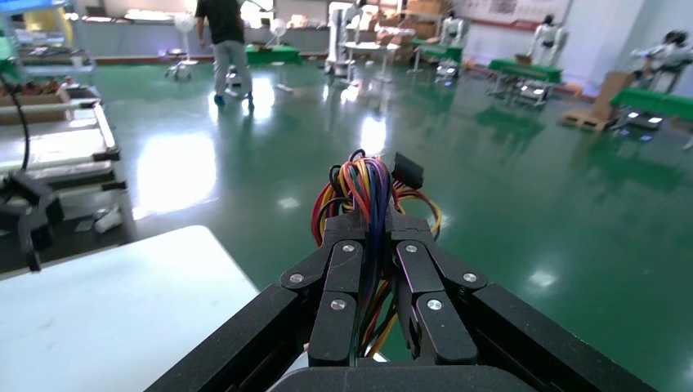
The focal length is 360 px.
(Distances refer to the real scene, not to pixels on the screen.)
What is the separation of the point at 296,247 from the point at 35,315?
1427 millimetres

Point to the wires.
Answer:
(367, 184)

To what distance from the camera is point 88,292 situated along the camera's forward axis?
0.863 m

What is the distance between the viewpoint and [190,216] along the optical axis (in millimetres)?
2322

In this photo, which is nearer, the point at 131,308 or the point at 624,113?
the point at 131,308

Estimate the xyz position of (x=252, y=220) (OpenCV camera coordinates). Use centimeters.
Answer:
(-64.2, 13.6, 236.1)

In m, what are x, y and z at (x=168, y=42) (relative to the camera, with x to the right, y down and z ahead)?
(-2.898, -2.535, 5.681)

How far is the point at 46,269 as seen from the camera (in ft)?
2.998

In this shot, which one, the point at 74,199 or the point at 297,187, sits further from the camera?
the point at 297,187

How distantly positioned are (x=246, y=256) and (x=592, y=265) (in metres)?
2.266

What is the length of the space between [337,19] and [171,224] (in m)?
5.018

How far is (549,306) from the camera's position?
6.593 feet

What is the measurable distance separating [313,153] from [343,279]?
131.73 inches

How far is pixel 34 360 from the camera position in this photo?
0.704 meters

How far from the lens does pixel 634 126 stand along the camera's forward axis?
5.439 metres

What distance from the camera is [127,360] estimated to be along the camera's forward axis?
0.728 meters

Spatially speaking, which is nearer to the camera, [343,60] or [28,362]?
[28,362]

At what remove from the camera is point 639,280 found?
7.499 ft
